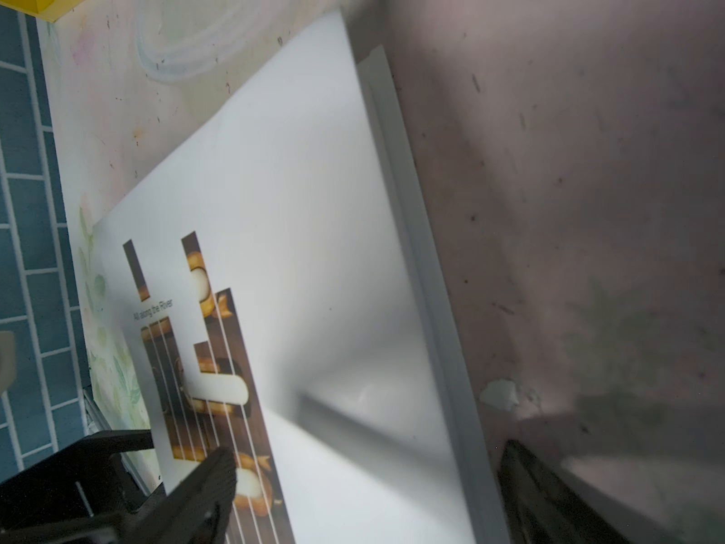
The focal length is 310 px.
what depth is the spot at pixel x=244, y=455 at
Estimated at 129 mm.
How far does the spot at pixel x=175, y=403 lie from the point of view of this shot?
156 mm, roughly.
The spot at pixel x=45, y=227 or the spot at pixel x=423, y=126, farther from camera?
The farther one is the spot at pixel x=45, y=227.
What is the distance between the spot at pixel x=79, y=135 and the spot at pixel x=244, y=455, measured point to point?
Somewhere around 385 mm.
Who's closer to the camera, the spot at pixel x=653, y=521 or the spot at pixel x=79, y=135?
The spot at pixel x=653, y=521, it seems.
Kindly provide the distance between the spot at pixel x=45, y=227 and the spot at pixel x=423, y=126.
Looks like 602 mm.
